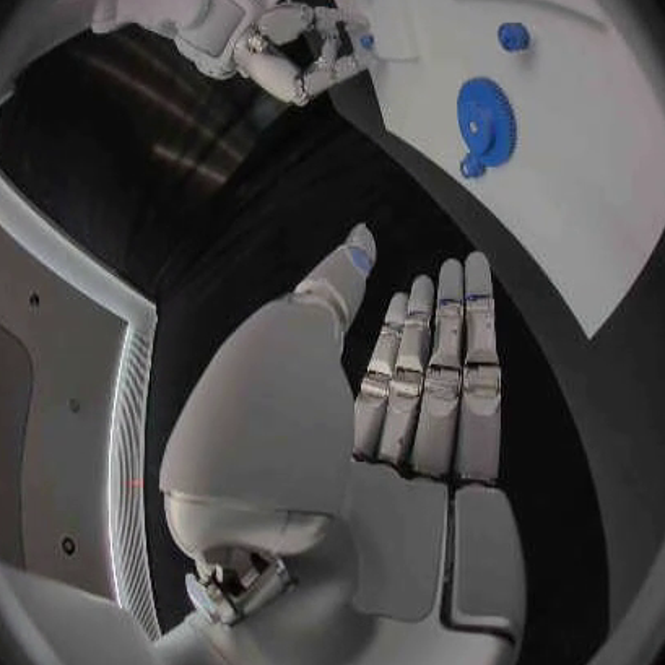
Q1. What's the distance to point 352,147 from the camera position? Reply in plain English.
A1. Point 352,147 sits 1.090 meters from the camera.

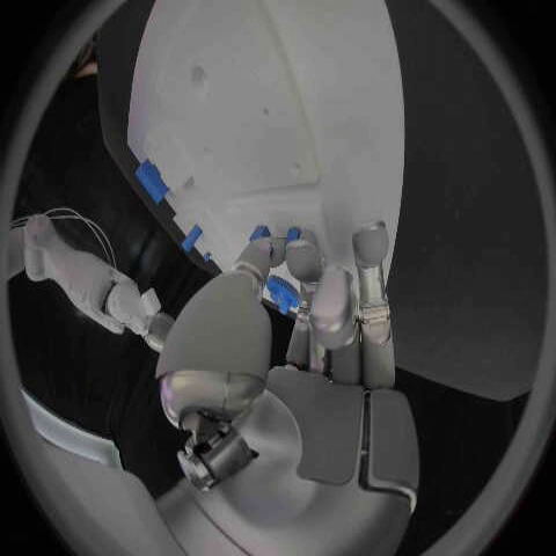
Q2. What's the distance to point 276,214 from the camera position? Reply in plain English.
A2. Point 276,214 sits 0.124 meters from the camera.

